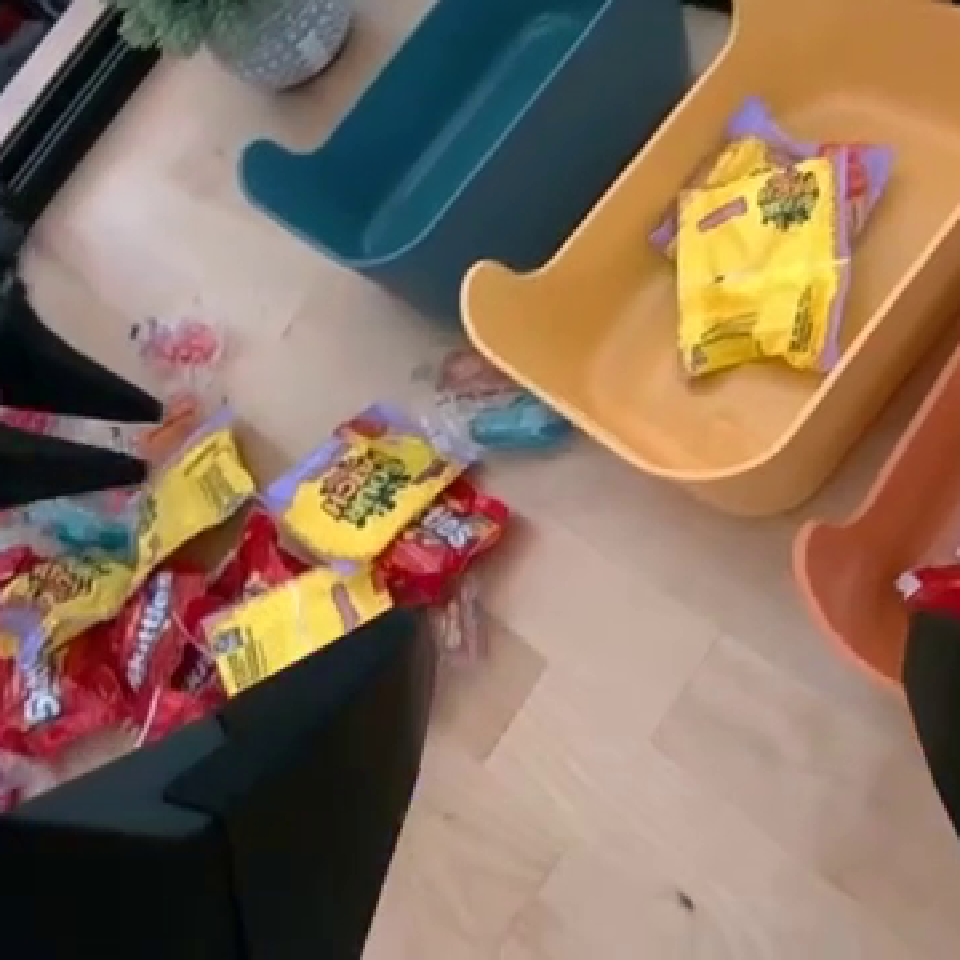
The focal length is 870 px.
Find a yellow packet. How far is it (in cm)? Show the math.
Location: (289, 622)
Endpoints: (217, 660), (371, 576)
Apparent span = sqrt((371 - 217)**2 + (660 - 576)**2) = 175 px
True span ~ 7.2 cm
Distance from the camera = focal length * true span / apparent span = 870 * 7.2 / 175 = 35.8 cm
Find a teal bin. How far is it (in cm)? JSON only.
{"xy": [414, 185], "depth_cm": 46.6}
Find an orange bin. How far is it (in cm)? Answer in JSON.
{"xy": [937, 78], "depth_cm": 32.9}
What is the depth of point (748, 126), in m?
0.359
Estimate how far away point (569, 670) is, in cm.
33.4
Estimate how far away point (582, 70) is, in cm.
34.7
